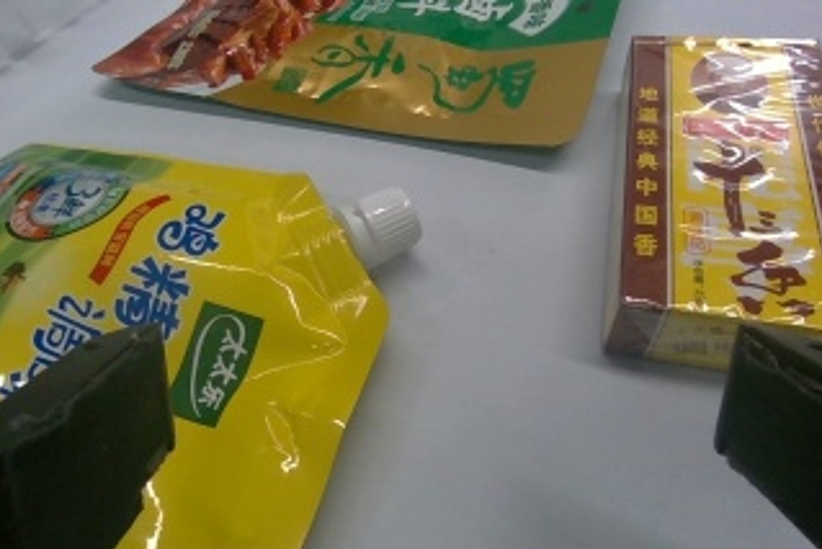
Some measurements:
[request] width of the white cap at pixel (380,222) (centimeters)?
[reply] 2.1
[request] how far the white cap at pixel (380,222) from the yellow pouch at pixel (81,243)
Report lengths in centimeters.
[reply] 9.4
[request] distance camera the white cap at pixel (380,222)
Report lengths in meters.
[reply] 0.166
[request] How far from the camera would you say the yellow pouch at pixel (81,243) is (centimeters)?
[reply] 17.4
